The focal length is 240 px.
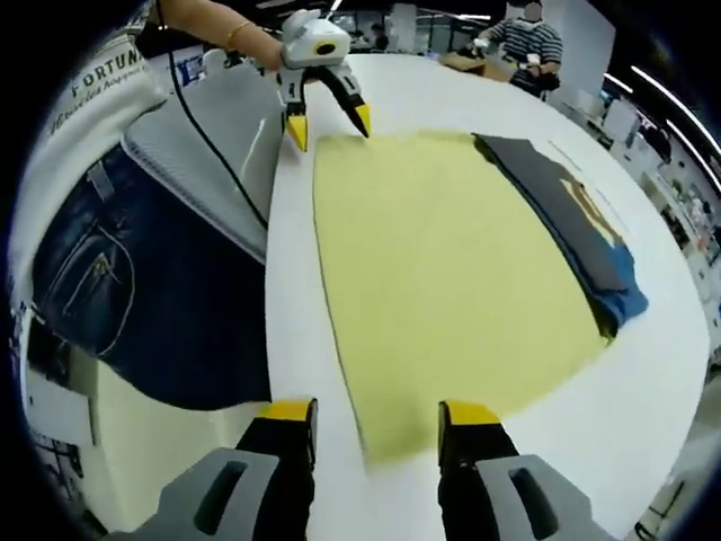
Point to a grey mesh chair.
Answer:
(194, 168)

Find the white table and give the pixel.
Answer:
[665,395]

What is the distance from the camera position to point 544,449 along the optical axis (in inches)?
4.45

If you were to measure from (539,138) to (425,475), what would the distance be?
61.7 centimetres

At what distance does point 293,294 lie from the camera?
0.566 feet

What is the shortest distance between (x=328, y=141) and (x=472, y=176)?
0.197 metres

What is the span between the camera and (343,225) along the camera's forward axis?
0.203 metres

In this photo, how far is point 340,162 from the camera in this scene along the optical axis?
253 mm

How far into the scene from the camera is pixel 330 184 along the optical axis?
233mm

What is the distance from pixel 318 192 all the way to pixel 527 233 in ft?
0.725

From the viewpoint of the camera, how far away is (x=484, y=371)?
145 millimetres

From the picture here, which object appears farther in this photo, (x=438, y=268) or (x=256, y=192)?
(x=256, y=192)

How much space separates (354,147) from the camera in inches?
10.70

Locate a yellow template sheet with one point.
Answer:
[451, 271]

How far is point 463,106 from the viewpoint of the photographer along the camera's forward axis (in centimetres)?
39.5

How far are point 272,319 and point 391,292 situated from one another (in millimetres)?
90

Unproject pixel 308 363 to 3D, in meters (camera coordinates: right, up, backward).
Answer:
(-0.042, -0.049, -0.149)

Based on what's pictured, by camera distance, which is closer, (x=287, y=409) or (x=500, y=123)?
(x=287, y=409)

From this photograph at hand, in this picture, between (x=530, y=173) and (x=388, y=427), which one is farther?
(x=530, y=173)

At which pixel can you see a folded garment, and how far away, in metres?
[569, 214], 0.220 metres

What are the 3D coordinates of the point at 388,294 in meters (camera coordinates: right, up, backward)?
(0.012, -0.004, -0.172)
